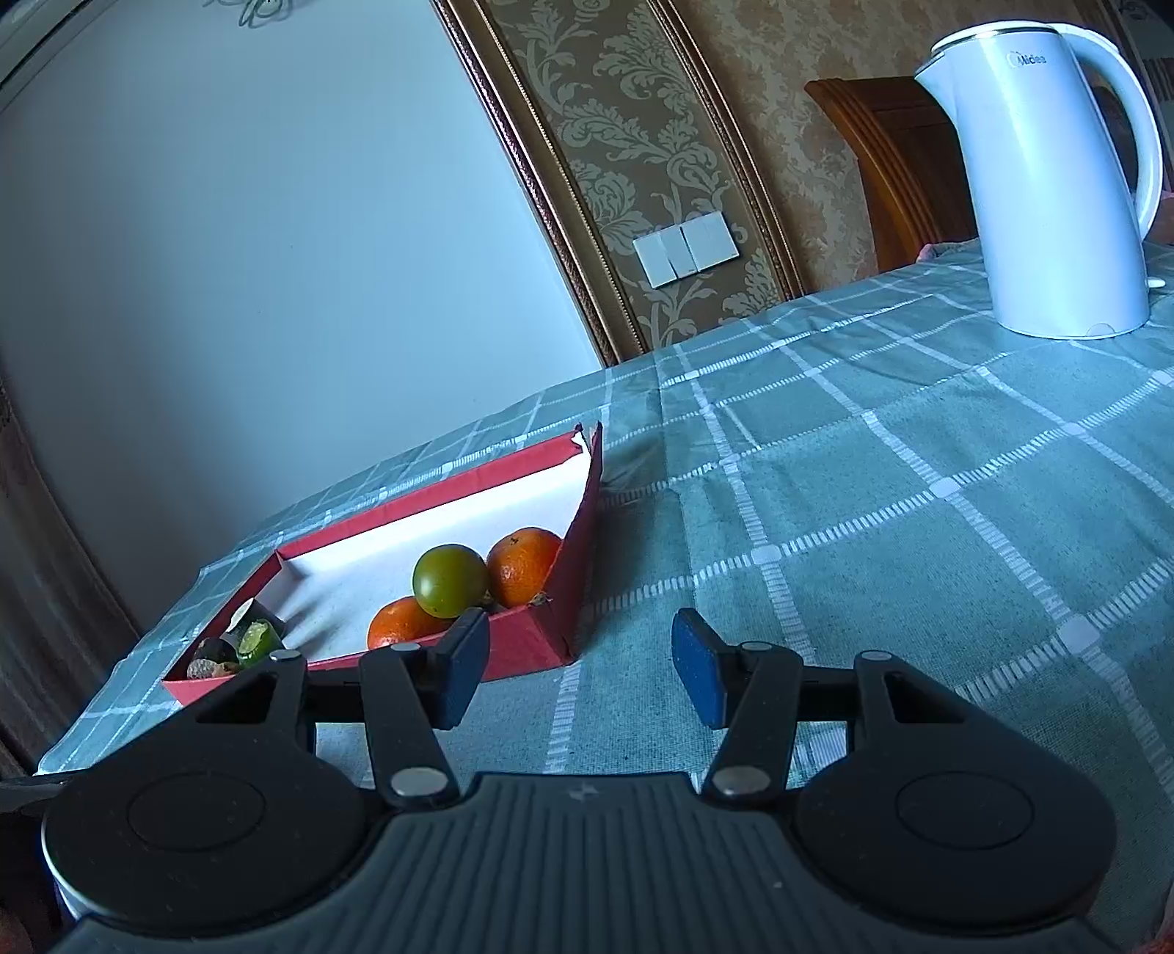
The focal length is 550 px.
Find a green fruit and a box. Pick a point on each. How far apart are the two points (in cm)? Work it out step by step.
Green fruit: at (450, 577), depth ~ 23.6 cm
Box: at (328, 581), depth ~ 40.8 cm
Difference in the image plane ~ 15.1 cm
Depth difference = 40.8 - 23.6 = 17.2 cm
Straight-line distance = sqrt(difference in the image plane**2 + depth difference**2) = sqrt(15.1**2 + 17.2**2) = 22.9 cm
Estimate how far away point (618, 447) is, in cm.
41.7
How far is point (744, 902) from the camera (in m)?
0.038
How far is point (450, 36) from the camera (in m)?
0.664
